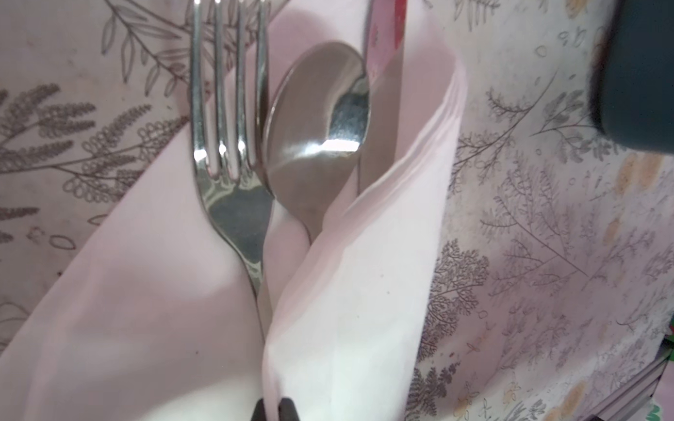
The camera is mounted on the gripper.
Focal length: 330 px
How far does the camera sit from the fork at (236,205)? Answer in centimeters. Just the number.
9.2
depth from camera for the paper napkin at (136,352)
Answer in centimeters. Just the number.
8.1
From the camera's point of view, is the spot at pixel (227,57) more than 4 cm away? Return a boolean.
True
Tell me the distance from the viewpoint to the spot at pixel (97,316). Answer in centimeters. Just the number.
7.4
